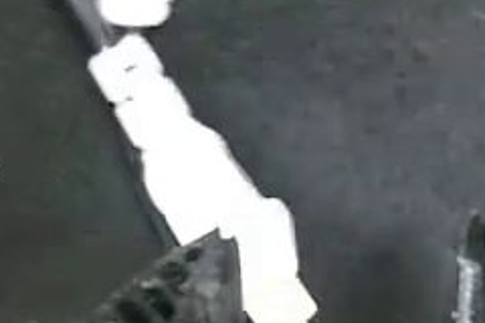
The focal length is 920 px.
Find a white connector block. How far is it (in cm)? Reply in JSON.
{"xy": [199, 188], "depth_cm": 14.0}
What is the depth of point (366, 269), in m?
0.149
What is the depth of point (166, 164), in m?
0.139
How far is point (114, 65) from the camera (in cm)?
13.4
